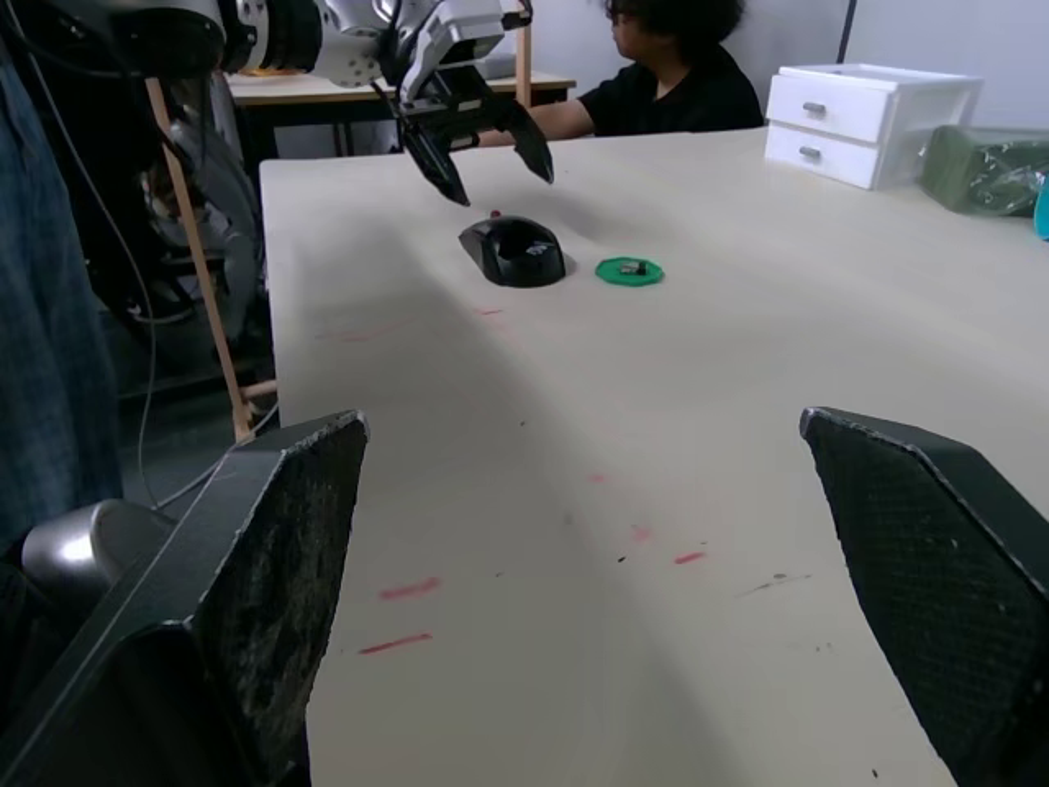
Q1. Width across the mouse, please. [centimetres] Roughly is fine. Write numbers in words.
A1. Six centimetres.

